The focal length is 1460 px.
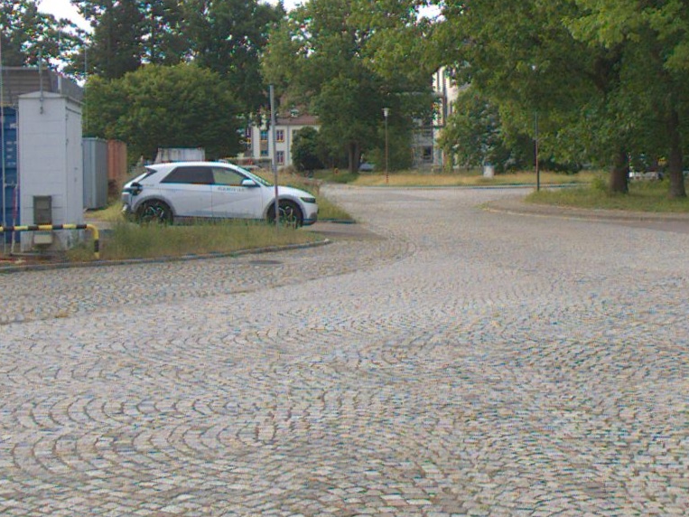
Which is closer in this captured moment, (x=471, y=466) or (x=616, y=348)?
(x=471, y=466)

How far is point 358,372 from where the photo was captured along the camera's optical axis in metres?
11.2

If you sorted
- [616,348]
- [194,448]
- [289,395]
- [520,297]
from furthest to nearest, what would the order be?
[520,297] > [616,348] > [289,395] > [194,448]

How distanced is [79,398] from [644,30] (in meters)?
34.7

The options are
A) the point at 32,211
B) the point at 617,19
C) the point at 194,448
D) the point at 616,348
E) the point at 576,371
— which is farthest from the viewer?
the point at 617,19

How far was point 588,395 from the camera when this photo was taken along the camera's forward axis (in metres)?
10.3

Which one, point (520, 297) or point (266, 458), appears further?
point (520, 297)

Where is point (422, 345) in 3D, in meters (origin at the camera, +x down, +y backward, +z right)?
(0.73, -12.79, 0.68)

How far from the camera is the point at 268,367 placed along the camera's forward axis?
11.6 meters

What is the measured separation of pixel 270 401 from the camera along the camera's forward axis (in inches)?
391

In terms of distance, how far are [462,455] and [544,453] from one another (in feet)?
1.59

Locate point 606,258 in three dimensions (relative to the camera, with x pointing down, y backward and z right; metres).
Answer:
(0.01, -23.79, 4.28)

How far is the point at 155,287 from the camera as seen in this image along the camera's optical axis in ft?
69.7

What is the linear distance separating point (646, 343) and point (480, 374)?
8.14 feet

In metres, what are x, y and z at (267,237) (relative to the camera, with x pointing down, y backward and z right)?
(-0.39, -28.59, -1.49)

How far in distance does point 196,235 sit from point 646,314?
1360 cm

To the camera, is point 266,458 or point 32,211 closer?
point 266,458

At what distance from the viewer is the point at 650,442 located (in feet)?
27.9

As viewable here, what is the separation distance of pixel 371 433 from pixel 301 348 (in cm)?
419

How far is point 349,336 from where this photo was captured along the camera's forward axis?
43.9 feet

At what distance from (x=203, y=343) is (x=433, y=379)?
2.96 m

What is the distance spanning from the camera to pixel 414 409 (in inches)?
380

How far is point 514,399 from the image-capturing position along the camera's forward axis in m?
10.1
